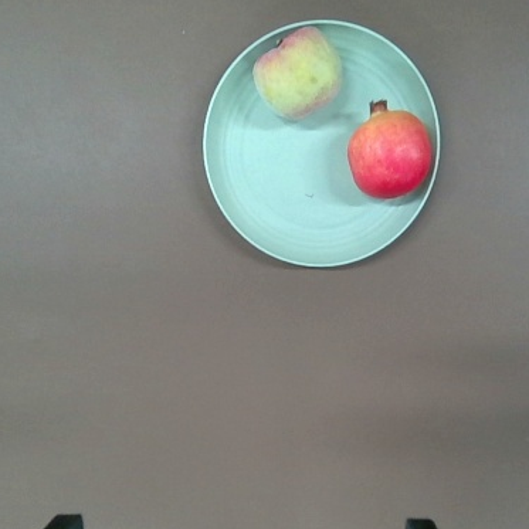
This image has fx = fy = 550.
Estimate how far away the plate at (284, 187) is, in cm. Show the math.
Physical size ≈ 22.9 cm
Edges: (321, 20), (321, 265)
Size in pixels = 265 − 20 = 245 px
Depth = focal length × physical size ÷ size in pixels = 550 × 22.9 ÷ 245 = 51.4 cm
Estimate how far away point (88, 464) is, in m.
0.63
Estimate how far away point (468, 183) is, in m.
0.55
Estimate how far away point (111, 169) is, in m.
0.56
